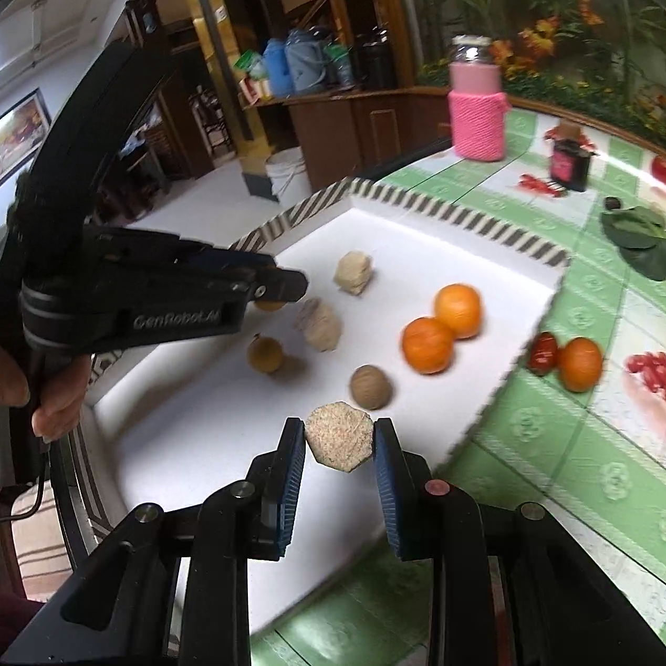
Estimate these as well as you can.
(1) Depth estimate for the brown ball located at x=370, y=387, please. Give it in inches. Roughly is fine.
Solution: 6
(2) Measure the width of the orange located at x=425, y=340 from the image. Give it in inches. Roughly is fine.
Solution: 1
